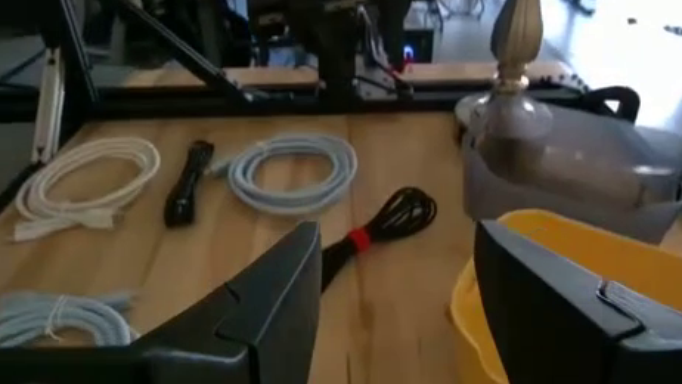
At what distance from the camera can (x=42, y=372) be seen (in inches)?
1.47

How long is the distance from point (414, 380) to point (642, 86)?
311.8 centimetres

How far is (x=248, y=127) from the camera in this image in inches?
26.15

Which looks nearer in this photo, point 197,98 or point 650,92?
point 197,98

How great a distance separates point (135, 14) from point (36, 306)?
396 mm

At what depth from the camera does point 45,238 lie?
485mm

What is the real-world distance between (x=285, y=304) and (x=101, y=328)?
13.94 inches

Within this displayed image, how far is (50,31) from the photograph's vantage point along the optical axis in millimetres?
629

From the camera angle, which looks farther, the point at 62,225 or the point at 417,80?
the point at 417,80

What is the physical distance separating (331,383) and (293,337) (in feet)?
0.951

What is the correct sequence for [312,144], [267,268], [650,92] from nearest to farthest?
[267,268] → [312,144] → [650,92]

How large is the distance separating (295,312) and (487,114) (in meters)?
0.548

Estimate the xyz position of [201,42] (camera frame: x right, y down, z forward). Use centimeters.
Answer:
(-55.1, -59.5, 189.8)

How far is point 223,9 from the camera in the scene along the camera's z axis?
185.5cm

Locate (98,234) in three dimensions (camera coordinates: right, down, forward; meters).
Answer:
(-0.241, 0.041, 0.489)

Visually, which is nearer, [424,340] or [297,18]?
[424,340]

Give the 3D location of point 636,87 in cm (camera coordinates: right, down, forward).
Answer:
(178.9, -62.7, 276.9)

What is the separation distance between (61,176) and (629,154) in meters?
0.631

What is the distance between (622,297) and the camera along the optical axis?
71 mm

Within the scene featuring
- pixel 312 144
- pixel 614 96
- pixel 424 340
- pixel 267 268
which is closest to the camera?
pixel 267 268

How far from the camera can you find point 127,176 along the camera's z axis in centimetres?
57.1

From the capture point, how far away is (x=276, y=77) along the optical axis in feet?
2.518

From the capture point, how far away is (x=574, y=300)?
71mm
